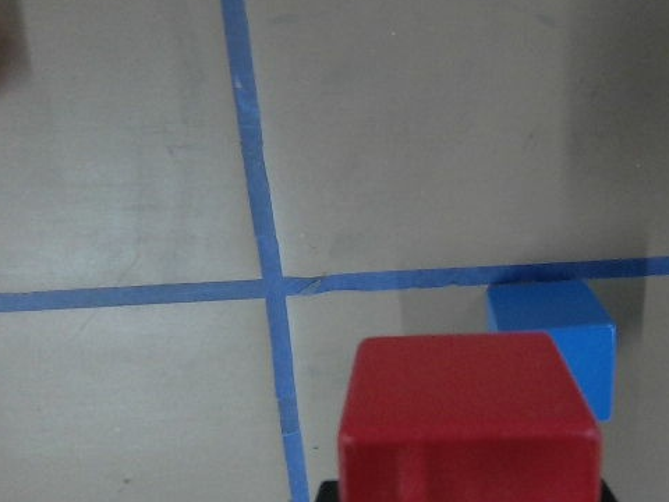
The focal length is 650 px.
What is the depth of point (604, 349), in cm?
27.3
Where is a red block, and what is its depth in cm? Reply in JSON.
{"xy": [470, 444], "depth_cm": 12.2}
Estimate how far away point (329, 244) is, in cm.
30.5
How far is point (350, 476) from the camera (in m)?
0.125
